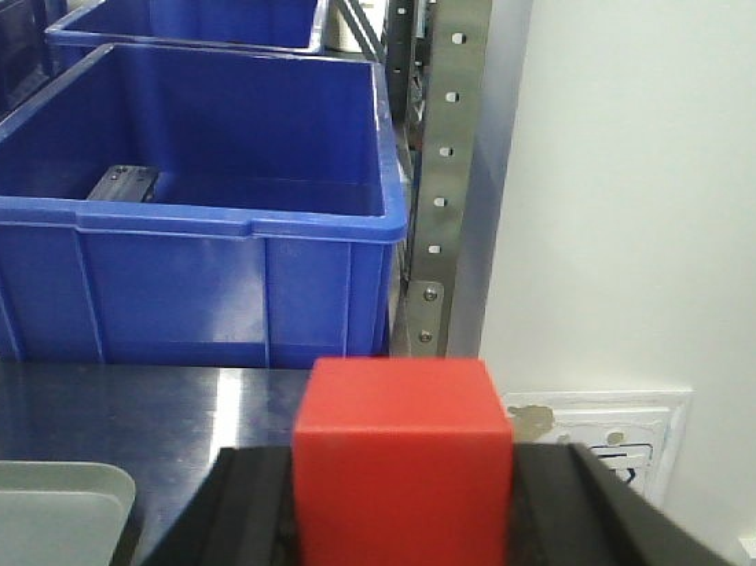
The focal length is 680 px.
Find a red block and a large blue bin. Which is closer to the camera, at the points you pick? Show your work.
Red block: pixel (404, 440), depth ≈ 10.1 cm
Large blue bin: pixel (4, 68), depth ≈ 103.5 cm
Comparison: 10.1 < 103.5
Closer to the camera: red block
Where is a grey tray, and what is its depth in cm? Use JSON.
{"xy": [40, 522], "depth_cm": 39.2}
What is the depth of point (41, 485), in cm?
41.4
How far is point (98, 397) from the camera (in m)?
0.514
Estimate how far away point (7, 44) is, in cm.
103.4
